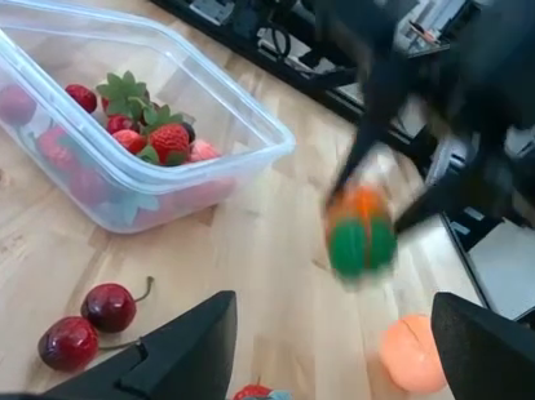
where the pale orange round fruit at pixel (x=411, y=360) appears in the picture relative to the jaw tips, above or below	below
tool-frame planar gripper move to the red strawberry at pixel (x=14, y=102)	0.178 meters left, 0.046 meters up
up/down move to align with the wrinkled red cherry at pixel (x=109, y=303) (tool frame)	0.046 meters down
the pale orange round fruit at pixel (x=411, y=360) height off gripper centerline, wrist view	0.119 meters down
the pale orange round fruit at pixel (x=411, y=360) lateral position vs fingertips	0.066 meters right
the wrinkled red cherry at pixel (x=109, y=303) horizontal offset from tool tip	0.104 meters left
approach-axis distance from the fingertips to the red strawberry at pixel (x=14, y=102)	0.160 meters
